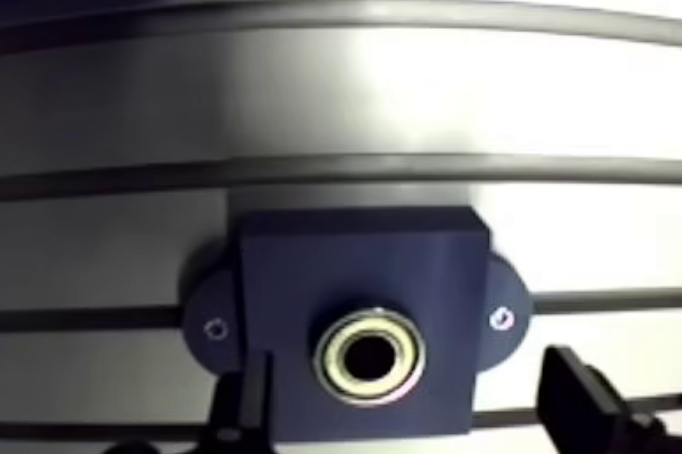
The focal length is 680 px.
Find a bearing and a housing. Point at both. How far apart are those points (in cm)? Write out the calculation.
Bearing: at (371, 355), depth ≈ 21.1 cm
Housing: at (359, 251), depth ≈ 19.7 cm
Difference across the image ≈ 3.2 cm
Depth difference = 21.1 − 19.7 = 1.4 cm
Distance = √(difference across the image² + depth difference²) = √(3.2² + 1.4²) = 3.5 cm
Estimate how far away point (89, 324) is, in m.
0.238
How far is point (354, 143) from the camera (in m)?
0.207
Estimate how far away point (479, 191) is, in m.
0.215
